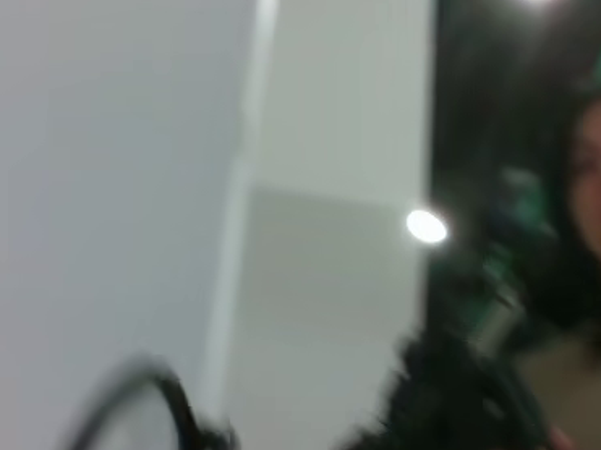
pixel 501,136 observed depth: 4.19 meters
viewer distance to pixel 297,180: 1.95 meters
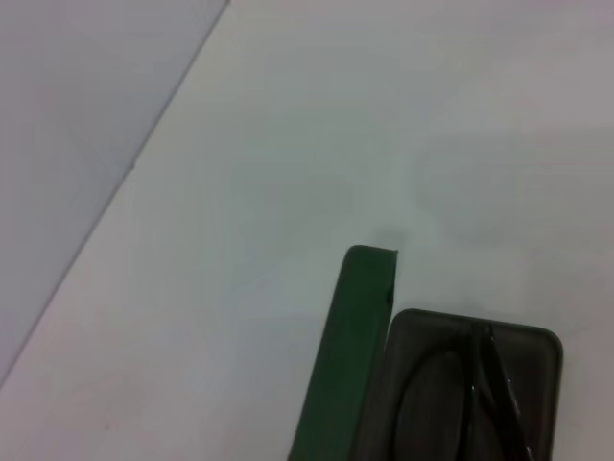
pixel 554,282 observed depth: 0.24 meters
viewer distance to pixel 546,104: 0.28 meters
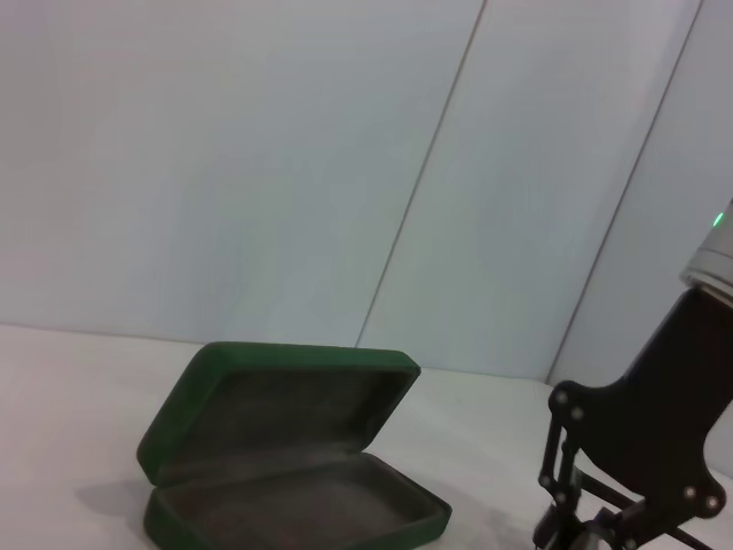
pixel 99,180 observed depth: 0.45 meters
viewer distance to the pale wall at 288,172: 0.54 meters
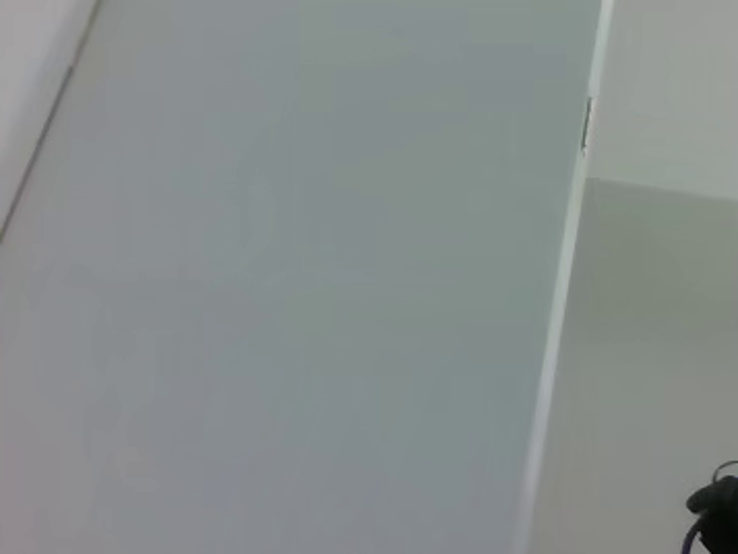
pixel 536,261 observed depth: 0.83 meters
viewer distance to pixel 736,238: 1.86 meters
